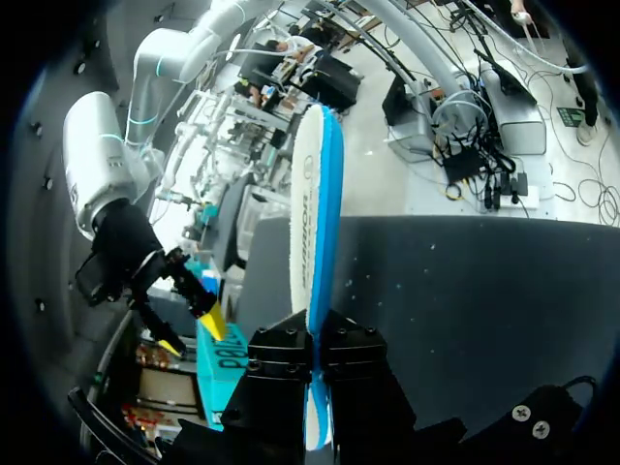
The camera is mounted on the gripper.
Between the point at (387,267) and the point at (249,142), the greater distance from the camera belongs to the point at (249,142).
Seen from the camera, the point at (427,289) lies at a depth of 0.2 meters.
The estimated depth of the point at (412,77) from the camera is 0.9 meters.
